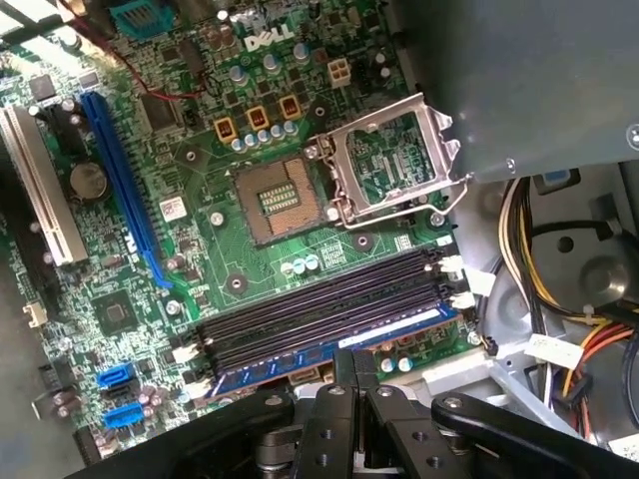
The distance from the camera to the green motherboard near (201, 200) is 0.220m.
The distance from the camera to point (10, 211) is 0.213m.
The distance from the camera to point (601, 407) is 0.220m.
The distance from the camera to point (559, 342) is 0.200m.
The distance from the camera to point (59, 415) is 0.221m.
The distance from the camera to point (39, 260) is 0.213m.
